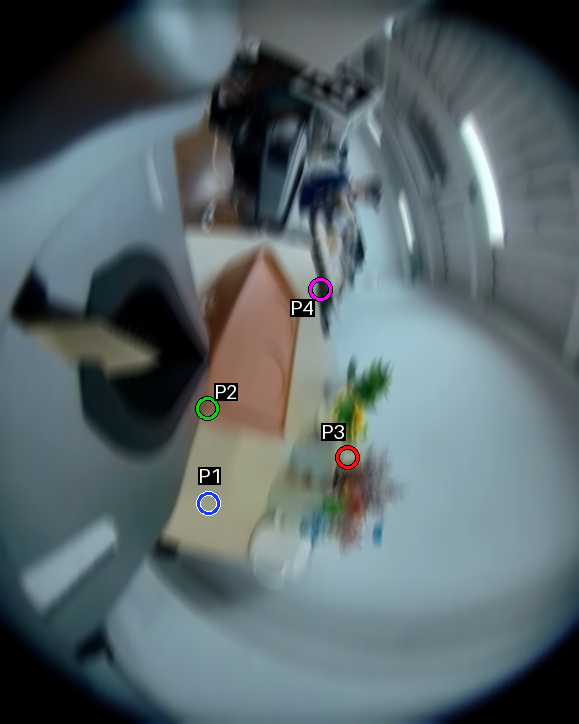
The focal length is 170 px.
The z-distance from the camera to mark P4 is 0.78 m.
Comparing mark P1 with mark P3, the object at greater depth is mark P3.
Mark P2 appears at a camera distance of 0.14 m.
